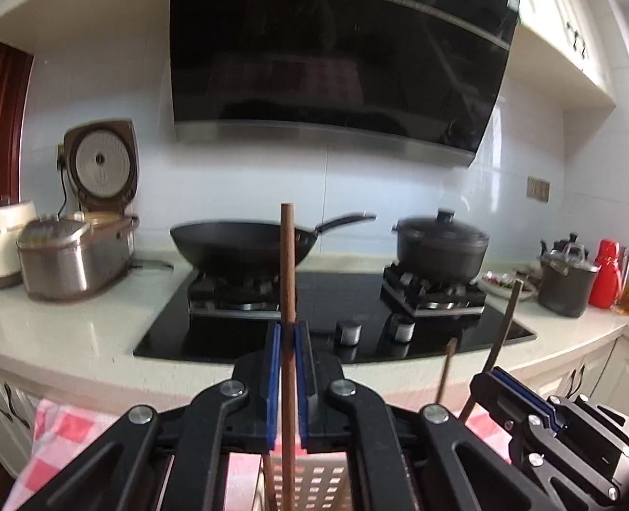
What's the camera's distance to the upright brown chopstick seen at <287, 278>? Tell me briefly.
Depth: 13.2 centimetres.
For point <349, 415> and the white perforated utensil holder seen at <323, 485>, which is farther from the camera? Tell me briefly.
The white perforated utensil holder seen at <323, 485> is deeper.
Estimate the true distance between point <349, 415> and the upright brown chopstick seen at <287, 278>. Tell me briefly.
Around 7.4 centimetres.
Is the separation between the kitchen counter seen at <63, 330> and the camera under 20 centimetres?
no
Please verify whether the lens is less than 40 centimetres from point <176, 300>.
no
